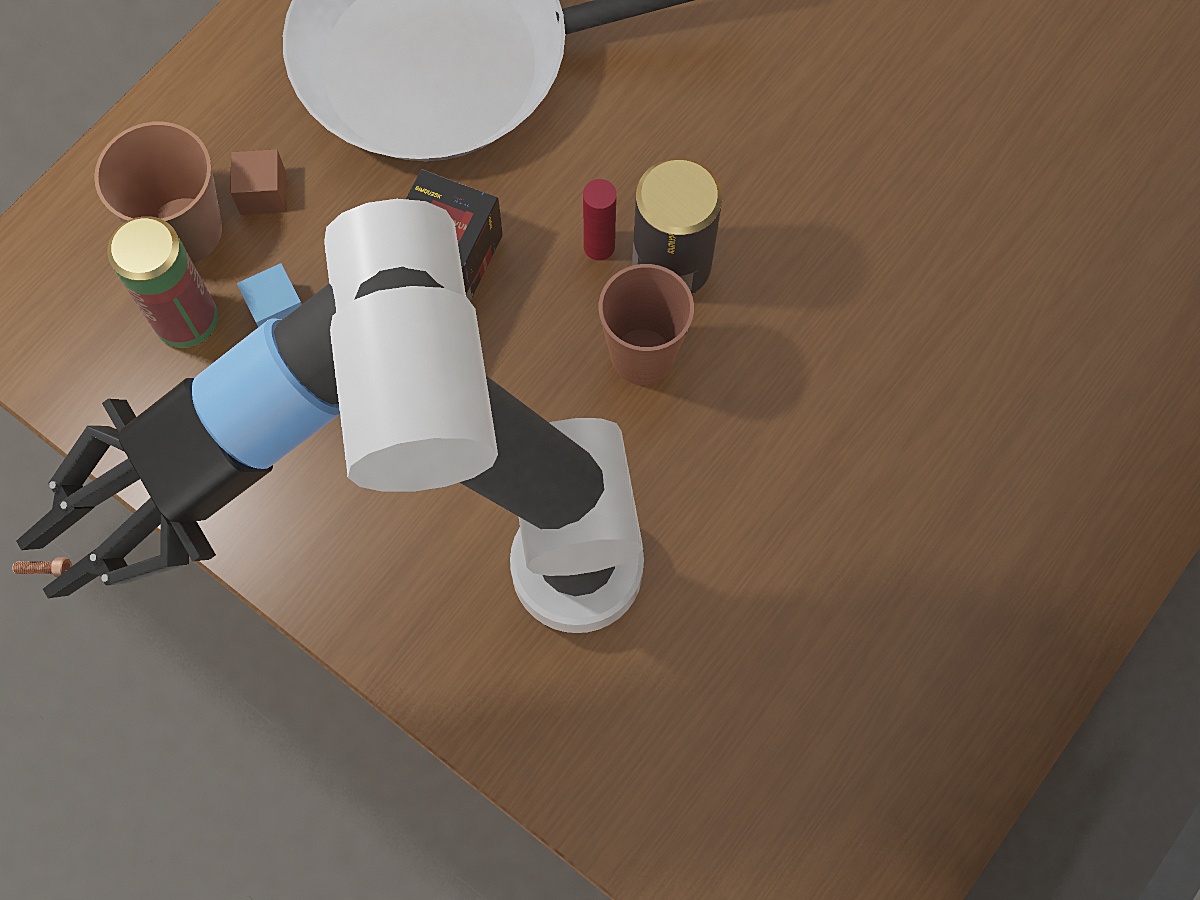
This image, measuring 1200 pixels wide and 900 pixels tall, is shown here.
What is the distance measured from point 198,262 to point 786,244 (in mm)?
492

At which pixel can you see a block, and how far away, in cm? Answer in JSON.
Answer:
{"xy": [258, 182], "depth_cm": 126.1}

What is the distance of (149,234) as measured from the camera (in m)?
1.138

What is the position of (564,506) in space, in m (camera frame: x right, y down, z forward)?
(-0.022, 0.035, 0.947)

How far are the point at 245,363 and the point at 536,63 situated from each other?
0.554m

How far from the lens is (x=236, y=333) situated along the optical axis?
125.8 centimetres

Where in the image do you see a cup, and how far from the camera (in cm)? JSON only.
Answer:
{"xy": [162, 182], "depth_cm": 127.1}

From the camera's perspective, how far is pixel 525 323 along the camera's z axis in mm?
1262

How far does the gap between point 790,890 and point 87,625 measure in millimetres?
1031

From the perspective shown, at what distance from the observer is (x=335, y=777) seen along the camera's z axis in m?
1.757

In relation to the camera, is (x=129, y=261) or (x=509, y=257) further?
(x=509, y=257)

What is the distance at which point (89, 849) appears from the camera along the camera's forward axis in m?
1.729

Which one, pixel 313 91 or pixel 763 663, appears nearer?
pixel 763 663

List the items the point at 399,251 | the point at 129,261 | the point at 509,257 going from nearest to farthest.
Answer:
the point at 399,251 < the point at 129,261 < the point at 509,257

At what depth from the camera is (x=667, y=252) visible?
46.77 inches

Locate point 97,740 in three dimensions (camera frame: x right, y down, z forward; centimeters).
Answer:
(-58.0, 33.6, 177.0)

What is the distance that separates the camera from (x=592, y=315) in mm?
1265

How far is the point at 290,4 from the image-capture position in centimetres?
131.2

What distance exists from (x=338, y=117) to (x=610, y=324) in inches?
12.51
